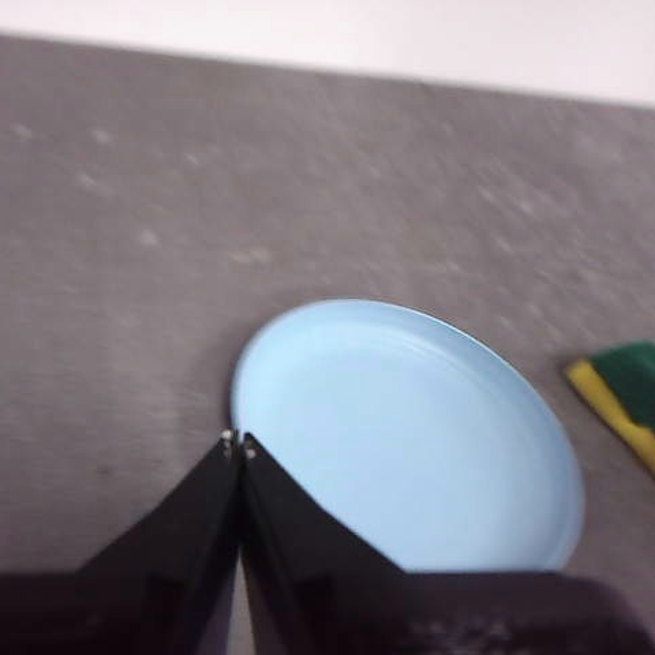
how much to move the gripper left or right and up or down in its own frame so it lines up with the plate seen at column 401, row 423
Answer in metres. To line the gripper up with the plate seen at column 401, row 423 in its own frame, it should move 0.100 m right and 0.116 m down.
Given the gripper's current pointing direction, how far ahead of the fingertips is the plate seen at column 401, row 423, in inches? The along-axis distance from the fingertips to the plate seen at column 401, row 423 works out to 8.7 in.
